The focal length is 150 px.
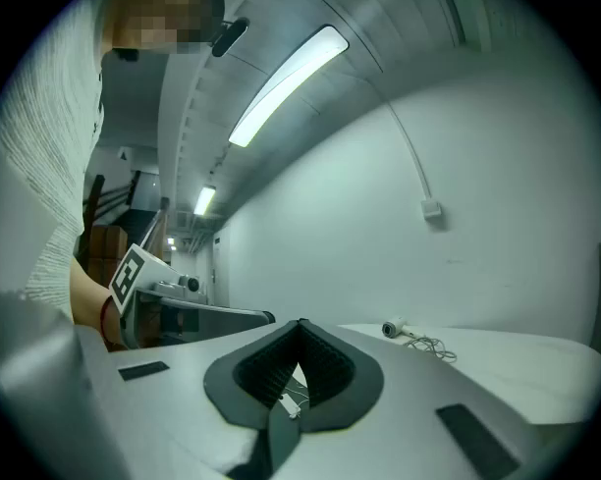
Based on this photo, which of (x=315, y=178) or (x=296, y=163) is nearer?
(x=315, y=178)

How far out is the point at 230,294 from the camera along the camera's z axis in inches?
86.41

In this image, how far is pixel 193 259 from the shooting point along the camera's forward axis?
4.22m

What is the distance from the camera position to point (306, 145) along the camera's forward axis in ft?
4.16

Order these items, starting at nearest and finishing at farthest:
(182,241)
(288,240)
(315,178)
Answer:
(315,178)
(288,240)
(182,241)

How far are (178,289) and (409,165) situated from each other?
3.326 ft

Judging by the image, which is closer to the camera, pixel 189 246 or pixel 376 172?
pixel 376 172

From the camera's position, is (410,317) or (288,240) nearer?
(410,317)

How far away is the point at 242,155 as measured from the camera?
1671mm

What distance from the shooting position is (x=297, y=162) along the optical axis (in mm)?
1338

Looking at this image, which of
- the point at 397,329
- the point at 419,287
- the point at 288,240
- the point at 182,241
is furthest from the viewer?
the point at 182,241

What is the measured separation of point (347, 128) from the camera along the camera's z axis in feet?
3.16

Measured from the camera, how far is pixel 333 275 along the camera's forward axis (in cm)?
94.6

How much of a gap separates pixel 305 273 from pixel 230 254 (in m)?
1.69

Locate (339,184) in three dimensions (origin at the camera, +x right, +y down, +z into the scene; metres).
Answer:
(0.270, -0.392, 0.981)

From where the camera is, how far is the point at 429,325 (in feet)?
1.67

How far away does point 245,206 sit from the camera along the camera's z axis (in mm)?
2067

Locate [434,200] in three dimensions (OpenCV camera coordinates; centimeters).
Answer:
(61.3, -18.4, 53.0)

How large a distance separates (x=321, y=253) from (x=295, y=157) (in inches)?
39.32

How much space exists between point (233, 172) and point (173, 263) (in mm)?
3940

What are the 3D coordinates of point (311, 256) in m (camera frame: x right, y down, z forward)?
(0.084, 0.125, 1.096)

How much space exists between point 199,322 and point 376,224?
0.87m

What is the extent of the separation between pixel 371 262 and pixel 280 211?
0.98 metres
